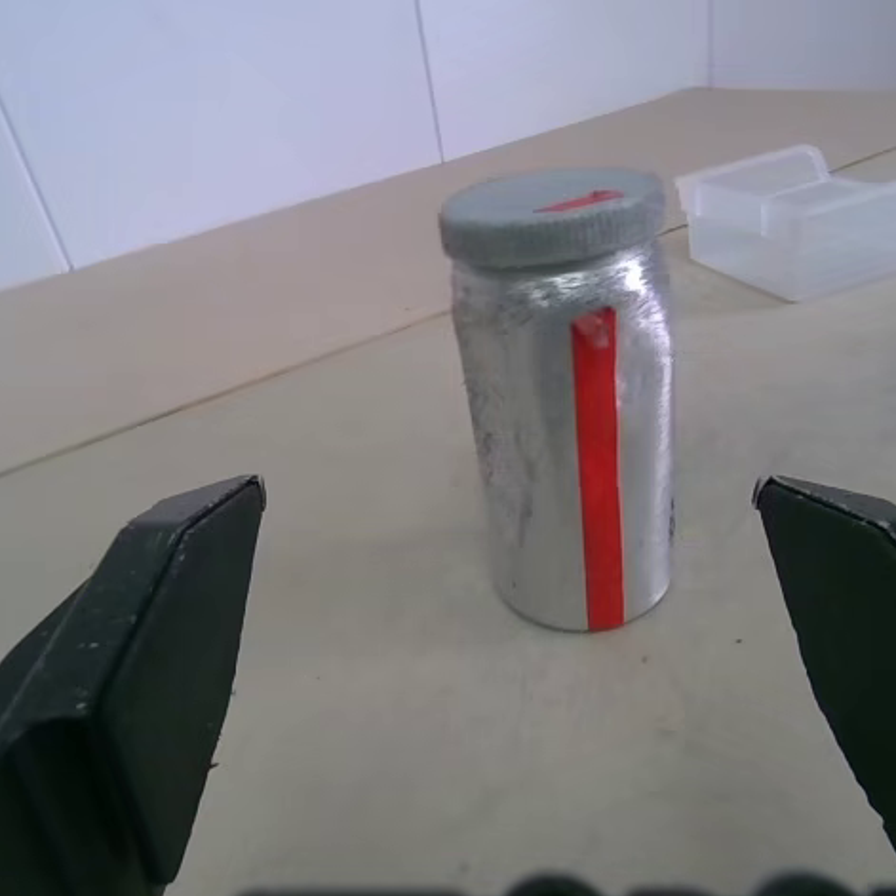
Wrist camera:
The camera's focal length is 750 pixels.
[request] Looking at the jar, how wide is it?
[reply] 0.046 m.
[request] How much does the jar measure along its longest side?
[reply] 0.111 m.
